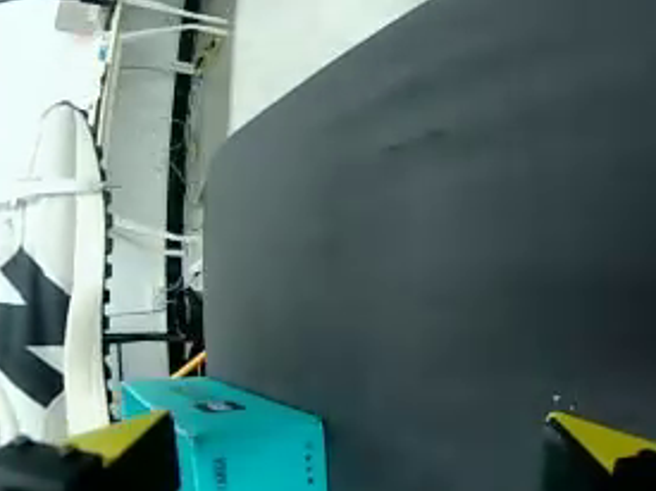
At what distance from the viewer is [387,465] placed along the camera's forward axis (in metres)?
0.453

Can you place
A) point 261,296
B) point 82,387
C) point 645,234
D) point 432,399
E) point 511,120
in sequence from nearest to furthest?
1. point 645,234
2. point 82,387
3. point 511,120
4. point 432,399
5. point 261,296

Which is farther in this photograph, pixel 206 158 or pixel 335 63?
pixel 206 158

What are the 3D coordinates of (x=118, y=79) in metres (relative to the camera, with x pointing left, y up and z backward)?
(1.515, 1.182, -3.249)

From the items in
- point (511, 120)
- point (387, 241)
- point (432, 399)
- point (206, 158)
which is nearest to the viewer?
point (511, 120)

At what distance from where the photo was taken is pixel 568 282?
30.8 cm

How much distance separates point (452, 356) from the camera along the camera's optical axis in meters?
0.395

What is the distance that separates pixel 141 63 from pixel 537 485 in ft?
12.169

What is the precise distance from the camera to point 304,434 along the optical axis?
0.527 metres

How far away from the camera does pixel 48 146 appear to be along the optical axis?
0.988 ft

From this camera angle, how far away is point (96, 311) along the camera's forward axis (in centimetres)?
29.7

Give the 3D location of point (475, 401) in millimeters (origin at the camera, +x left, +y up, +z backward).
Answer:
(-115, -123, -370)

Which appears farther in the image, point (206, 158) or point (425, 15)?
point (206, 158)

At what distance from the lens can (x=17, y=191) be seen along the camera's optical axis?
293 mm

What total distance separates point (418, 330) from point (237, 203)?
429 millimetres

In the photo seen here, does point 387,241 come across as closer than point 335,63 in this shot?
Yes

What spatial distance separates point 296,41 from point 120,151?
5.497 ft

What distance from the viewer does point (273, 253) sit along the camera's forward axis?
26.08 inches

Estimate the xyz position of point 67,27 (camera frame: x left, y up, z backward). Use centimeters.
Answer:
(188.4, 155.7, -302.0)

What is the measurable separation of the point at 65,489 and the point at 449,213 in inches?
14.70

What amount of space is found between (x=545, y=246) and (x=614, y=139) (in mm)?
89

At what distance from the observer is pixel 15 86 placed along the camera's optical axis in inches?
112.32

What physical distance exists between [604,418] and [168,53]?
3803mm
